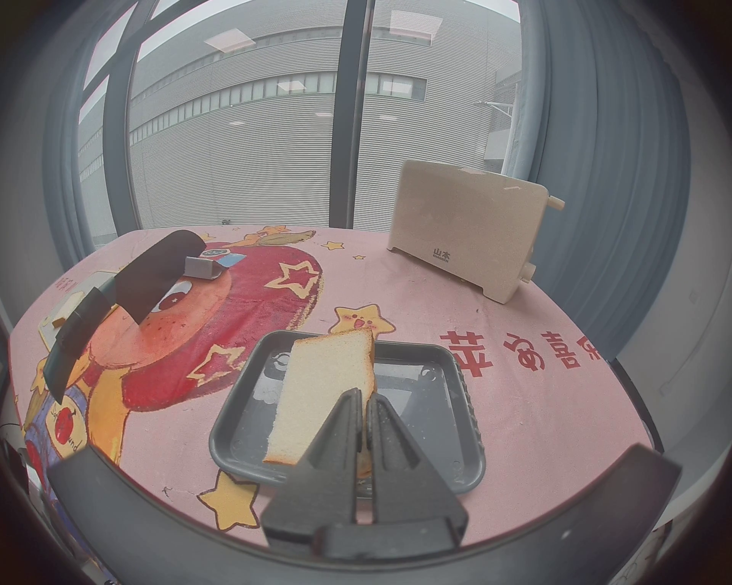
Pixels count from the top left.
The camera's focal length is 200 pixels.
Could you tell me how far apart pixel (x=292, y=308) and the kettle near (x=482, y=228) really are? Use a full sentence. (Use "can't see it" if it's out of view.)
can't see it
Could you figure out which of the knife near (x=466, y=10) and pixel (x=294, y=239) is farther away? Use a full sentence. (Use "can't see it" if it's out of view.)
can't see it
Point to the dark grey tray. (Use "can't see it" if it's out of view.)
(x=439, y=414)
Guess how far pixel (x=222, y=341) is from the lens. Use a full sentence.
Pixel (x=222, y=341) lies at roughly 0.153 meters from the camera.
